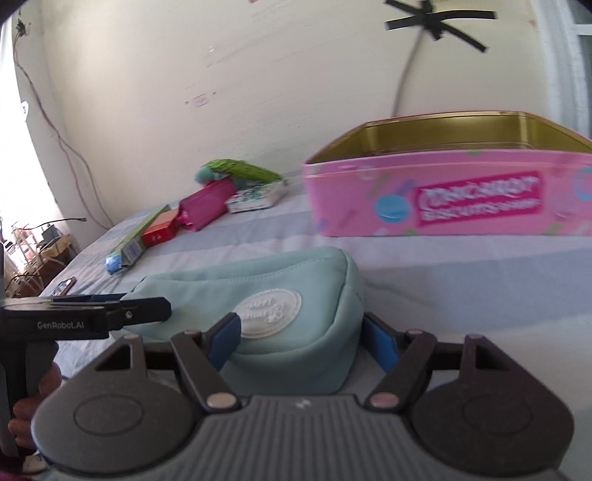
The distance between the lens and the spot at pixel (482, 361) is 2.8in.
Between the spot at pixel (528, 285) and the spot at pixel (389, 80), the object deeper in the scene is the spot at pixel (389, 80).
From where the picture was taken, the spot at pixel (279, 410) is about 2.1in away.
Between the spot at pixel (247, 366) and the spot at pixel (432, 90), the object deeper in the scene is the spot at pixel (432, 90).
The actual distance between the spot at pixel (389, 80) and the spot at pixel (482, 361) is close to 19.9in.
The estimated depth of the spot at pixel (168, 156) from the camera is 23.9in.
